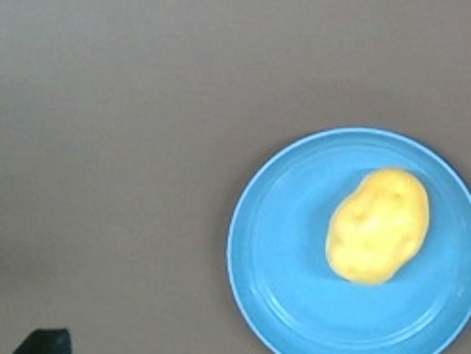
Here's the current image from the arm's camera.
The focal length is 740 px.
Q1. Looking at the potato, how wide is it in millimeters?
A1. 65 mm

Q2. What's the real length of the potato, longest dimension in millimeters?
A2. 92 mm

Q3. Camera distance of the plate in millimeters?
A3. 590 mm

